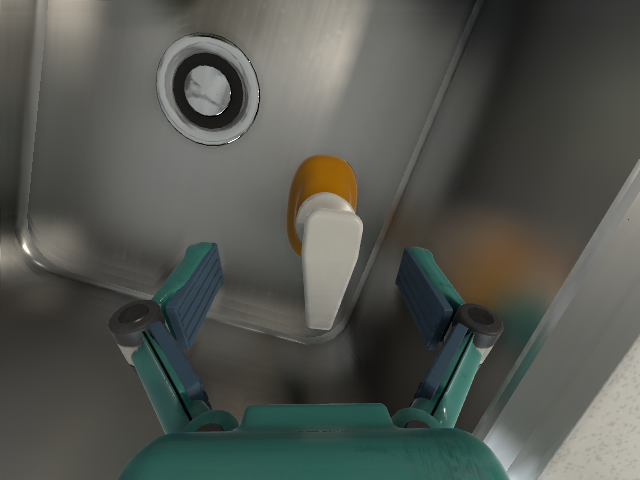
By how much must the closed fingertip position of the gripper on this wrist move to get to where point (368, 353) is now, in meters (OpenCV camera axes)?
(0.047, 0.088, 0.088)

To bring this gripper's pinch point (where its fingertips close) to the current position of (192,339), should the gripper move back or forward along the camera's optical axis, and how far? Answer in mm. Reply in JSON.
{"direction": "back", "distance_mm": 33}

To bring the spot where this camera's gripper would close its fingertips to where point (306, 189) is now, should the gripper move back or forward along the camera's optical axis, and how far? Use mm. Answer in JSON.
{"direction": "forward", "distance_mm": 19}

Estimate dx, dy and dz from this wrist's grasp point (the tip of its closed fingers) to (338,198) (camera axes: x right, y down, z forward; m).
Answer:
(0.013, -0.033, -0.013)

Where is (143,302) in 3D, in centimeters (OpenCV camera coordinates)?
(-6.2, 2.2, 9.0)

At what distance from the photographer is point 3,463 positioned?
131 millimetres

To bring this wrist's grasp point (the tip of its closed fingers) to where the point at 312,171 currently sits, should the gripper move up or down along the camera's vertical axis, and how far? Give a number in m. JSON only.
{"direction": "up", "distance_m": 0.056}

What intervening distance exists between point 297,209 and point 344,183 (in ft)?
0.112

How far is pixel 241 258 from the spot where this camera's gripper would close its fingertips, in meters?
0.151

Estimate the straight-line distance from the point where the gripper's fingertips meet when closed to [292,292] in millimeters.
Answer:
150

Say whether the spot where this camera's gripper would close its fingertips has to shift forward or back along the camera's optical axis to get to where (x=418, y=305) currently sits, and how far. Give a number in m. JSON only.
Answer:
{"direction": "back", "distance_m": 0.021}

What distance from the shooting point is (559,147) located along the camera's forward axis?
0.116 metres

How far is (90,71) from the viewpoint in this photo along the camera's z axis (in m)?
0.220

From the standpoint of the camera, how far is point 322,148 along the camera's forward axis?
243 millimetres

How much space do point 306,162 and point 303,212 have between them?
0.058m

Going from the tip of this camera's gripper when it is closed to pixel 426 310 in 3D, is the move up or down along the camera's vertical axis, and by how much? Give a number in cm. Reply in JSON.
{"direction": "down", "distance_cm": 1.7}

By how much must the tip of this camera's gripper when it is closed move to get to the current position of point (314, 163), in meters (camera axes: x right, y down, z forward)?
(0.001, -0.062, 0.029)

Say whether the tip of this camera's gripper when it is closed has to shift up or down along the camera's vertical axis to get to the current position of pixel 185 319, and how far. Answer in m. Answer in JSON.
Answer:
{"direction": "down", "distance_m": 0.018}

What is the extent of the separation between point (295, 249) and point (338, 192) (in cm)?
5.2

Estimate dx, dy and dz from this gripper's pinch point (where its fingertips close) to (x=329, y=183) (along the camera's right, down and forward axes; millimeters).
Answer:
(10, -47, 19)
